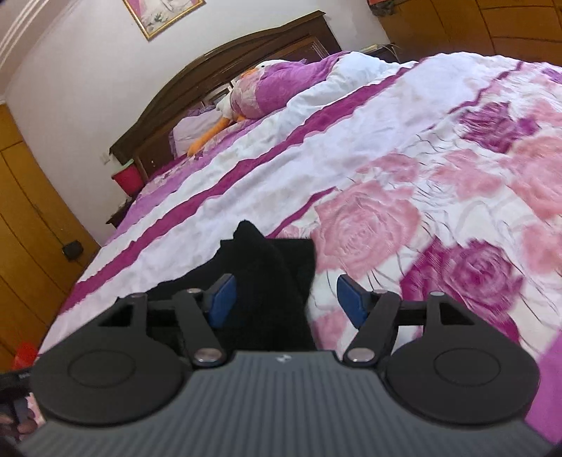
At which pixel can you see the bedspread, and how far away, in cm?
(386, 175), 27.1 cm

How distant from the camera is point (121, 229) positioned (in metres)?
1.132

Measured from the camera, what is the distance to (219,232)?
39.0 cm

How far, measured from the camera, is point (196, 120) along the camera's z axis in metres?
1.809

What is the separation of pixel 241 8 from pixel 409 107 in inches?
80.07

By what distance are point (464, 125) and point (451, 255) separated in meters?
0.216

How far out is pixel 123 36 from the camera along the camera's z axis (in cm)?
152.0

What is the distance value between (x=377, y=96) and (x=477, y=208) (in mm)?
366

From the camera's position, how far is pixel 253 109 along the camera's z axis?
105.8 cm

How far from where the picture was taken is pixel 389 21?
5.242ft

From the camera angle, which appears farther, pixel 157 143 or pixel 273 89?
pixel 157 143

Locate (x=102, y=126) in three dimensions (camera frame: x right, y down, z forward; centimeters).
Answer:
(-168.1, -83.2, 185.9)

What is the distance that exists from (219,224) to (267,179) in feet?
0.347

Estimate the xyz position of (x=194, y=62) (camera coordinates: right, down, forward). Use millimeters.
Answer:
(-725, -1236, 1734)

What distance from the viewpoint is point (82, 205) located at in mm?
2162

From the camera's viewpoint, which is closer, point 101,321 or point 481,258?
point 101,321

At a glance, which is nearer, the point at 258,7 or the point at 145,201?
the point at 145,201

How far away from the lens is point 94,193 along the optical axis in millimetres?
2137
